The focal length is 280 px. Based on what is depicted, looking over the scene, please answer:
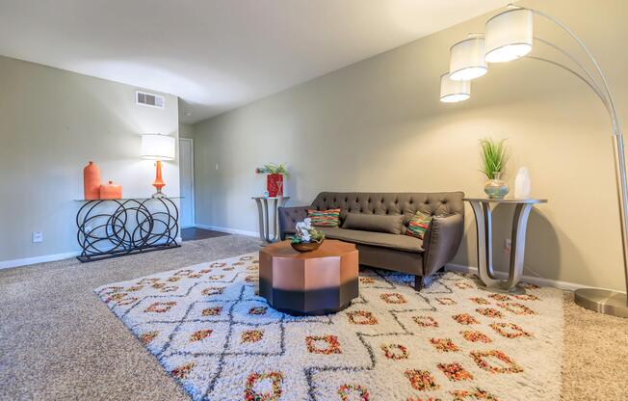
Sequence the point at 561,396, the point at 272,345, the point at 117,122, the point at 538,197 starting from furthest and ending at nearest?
the point at 117,122 → the point at 538,197 → the point at 272,345 → the point at 561,396

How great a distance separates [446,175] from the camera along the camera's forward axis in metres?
3.10

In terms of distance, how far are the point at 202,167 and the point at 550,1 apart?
6318mm

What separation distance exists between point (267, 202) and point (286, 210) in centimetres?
107

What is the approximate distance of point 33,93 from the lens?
11.8 feet

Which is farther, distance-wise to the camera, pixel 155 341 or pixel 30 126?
pixel 30 126

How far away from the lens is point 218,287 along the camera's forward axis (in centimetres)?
253

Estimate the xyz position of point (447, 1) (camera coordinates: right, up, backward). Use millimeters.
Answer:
(1218, 1815, -2584)

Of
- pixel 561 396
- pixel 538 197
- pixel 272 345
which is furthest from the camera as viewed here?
pixel 538 197

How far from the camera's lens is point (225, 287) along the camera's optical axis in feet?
8.30

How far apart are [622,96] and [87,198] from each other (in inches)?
227

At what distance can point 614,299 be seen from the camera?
2.06 meters

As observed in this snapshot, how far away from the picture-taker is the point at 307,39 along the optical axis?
3.21 m

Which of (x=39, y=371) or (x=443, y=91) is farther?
(x=443, y=91)

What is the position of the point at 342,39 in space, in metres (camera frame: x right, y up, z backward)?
(0.32, 1.84, -3.23)

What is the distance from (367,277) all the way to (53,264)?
3.81 m

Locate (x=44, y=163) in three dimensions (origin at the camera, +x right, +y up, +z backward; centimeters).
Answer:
(-349, 48, -367)

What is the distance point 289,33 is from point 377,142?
1.63m

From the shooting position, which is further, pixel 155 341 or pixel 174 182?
pixel 174 182

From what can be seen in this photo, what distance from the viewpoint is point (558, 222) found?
2.50 meters

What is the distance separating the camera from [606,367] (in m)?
1.40

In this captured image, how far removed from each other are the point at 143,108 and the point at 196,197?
272 centimetres

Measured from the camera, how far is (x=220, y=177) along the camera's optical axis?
6.18 metres
